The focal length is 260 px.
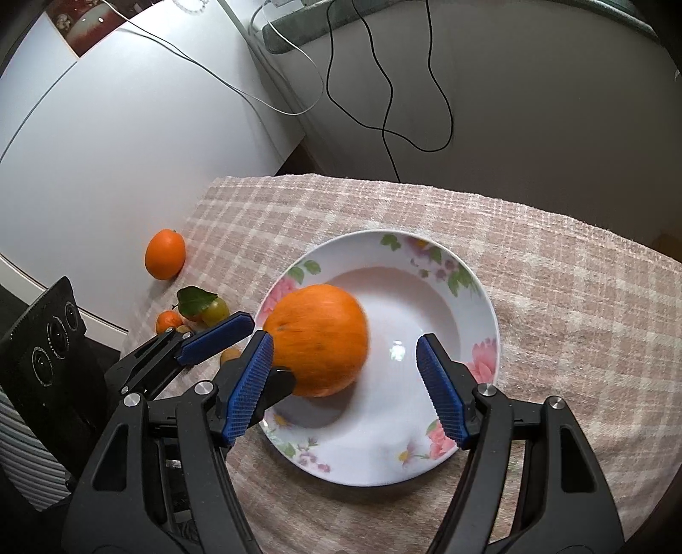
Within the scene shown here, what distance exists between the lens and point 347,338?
142mm

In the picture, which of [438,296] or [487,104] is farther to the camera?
[487,104]

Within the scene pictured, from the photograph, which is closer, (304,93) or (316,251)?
(316,251)

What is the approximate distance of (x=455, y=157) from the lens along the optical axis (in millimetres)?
485

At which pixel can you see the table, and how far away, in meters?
(554, 298), 0.148 meters

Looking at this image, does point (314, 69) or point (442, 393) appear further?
point (314, 69)

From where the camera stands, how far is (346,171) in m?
0.691

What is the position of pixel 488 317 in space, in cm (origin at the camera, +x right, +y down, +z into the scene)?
(8.6, 2.8, 13.6)

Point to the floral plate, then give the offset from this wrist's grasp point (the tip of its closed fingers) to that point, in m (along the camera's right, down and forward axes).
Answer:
(477, 293), offset (0.081, -0.021, 0.017)

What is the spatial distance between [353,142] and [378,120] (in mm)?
112

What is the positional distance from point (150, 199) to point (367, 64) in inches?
17.62

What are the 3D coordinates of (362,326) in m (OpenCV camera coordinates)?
(0.012, 0.033, 0.152)

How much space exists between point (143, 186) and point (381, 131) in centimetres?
47.6

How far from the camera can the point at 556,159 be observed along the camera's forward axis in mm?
339

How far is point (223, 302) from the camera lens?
255 millimetres

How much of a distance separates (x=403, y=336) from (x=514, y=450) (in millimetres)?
118

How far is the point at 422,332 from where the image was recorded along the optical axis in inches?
6.81

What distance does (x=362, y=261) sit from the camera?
20.1 centimetres

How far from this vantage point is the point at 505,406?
0.199 ft

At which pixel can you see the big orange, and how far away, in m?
[317,338], 0.139 m
